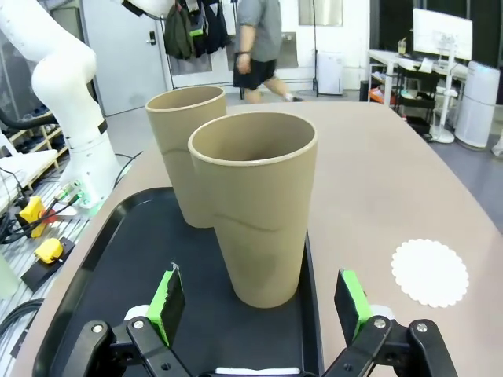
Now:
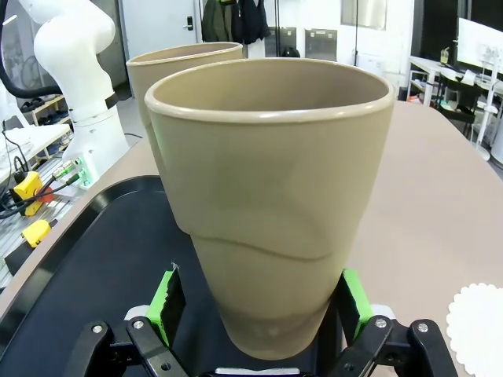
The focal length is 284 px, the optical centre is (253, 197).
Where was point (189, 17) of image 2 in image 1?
[152, 32]
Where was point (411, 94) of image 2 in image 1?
[372, 87]
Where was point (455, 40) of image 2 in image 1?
[412, 30]
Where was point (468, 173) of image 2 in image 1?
[410, 159]
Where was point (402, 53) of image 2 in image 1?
[361, 48]
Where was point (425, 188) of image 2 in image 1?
[372, 174]
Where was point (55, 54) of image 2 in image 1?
[53, 90]
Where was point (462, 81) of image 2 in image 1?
[420, 69]
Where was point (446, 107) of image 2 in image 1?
[406, 96]
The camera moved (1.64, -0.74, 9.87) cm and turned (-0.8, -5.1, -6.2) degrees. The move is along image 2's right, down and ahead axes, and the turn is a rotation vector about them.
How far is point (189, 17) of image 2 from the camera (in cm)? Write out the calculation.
In image 1: (152, 32)
Lens distortion: too large to triangulate
Depth by eye: about 323.7 cm
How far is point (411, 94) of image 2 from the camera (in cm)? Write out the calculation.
In image 1: (372, 87)
Lens distortion: too large to triangulate
Depth by eye: about 266.0 cm
